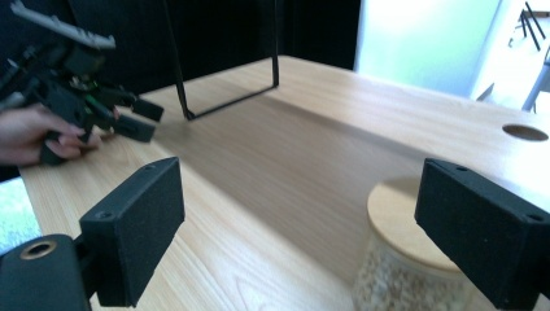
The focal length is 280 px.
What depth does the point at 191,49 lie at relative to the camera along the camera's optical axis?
1334mm

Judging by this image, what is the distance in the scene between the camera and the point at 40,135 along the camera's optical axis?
0.323 meters

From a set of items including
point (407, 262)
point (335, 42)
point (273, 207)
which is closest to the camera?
point (407, 262)

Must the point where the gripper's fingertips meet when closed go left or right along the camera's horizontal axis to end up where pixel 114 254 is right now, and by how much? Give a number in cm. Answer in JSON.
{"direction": "left", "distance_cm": 4.4}

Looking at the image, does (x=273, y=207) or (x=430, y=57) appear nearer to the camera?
(x=273, y=207)

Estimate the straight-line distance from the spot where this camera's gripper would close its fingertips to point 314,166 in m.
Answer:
0.224

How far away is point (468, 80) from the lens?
1.564 meters

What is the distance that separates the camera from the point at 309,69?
63.9 cm

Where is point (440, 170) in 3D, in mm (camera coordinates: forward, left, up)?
(87, -52, -4)

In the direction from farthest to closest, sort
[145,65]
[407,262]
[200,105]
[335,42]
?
1. [335,42]
2. [145,65]
3. [200,105]
4. [407,262]

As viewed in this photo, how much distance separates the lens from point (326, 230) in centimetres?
25.3

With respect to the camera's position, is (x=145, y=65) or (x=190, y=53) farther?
(x=190, y=53)

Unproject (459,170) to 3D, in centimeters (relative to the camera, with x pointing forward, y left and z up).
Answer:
(8.6, -5.7, -0.4)

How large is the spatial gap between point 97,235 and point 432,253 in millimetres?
136

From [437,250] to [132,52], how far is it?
1.328 meters

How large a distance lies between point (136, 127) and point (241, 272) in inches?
7.72

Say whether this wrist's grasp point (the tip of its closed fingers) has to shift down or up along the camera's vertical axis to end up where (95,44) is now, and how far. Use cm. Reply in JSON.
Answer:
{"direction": "up", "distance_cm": 13.1}

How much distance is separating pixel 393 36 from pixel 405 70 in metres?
0.219

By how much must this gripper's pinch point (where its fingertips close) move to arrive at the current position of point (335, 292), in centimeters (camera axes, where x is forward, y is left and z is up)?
(9.2, -3.6, -9.1)

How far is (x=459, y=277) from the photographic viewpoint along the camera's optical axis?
5.06 inches

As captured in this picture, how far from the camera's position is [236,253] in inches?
9.23

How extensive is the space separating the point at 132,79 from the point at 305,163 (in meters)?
1.146

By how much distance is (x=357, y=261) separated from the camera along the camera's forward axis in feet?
0.739

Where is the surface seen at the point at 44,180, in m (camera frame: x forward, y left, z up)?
(0.323, 0.265, -0.028)

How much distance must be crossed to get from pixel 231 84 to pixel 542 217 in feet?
1.822

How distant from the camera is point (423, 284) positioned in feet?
0.449

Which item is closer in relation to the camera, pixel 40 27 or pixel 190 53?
pixel 40 27
